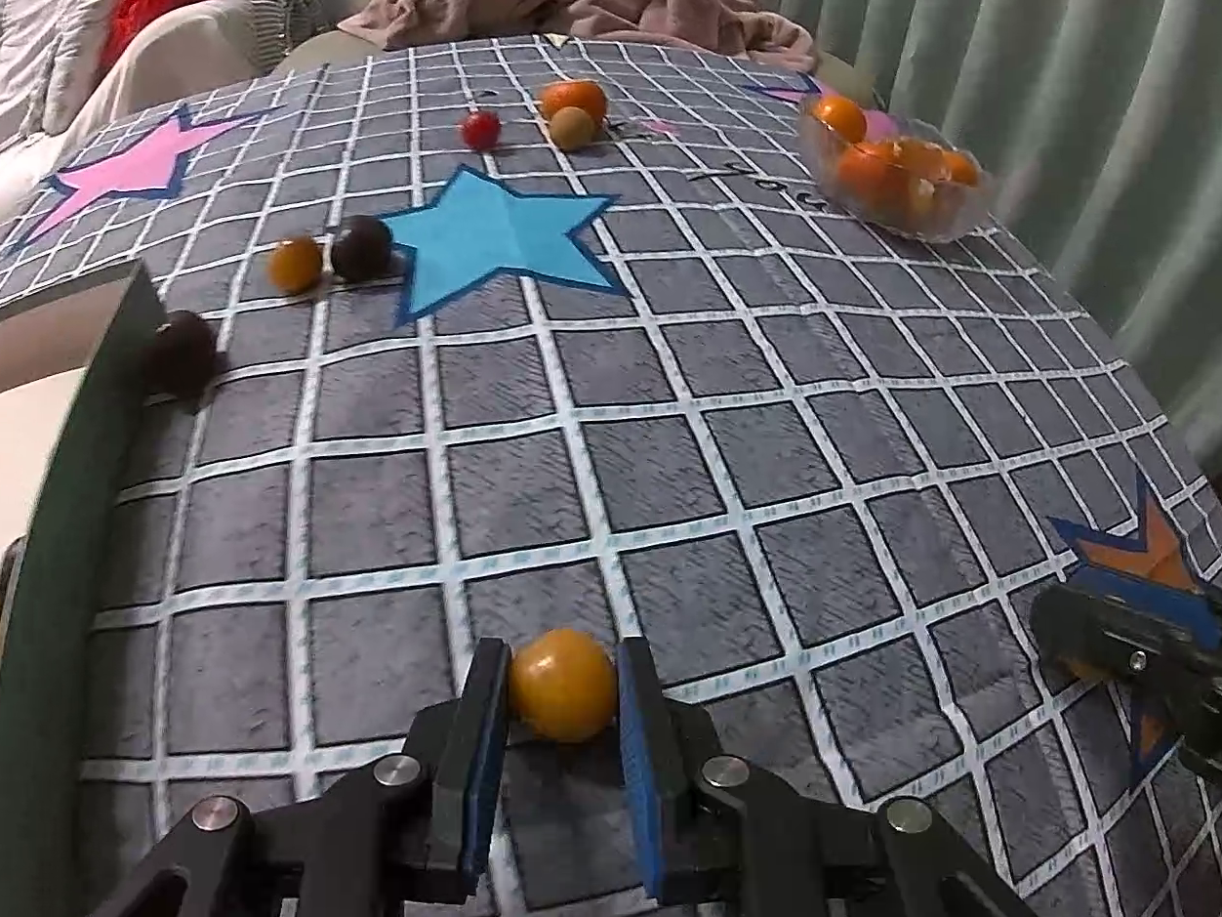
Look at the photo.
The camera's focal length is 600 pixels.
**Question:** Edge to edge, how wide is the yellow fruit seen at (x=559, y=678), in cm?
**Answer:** Looks like 2.1 cm.

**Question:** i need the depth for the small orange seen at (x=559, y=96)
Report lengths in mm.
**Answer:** Somewhere near 290 mm.

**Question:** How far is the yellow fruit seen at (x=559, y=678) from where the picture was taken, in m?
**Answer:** 0.109 m.

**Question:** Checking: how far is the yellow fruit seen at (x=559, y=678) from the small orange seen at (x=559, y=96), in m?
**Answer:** 0.321 m or so.

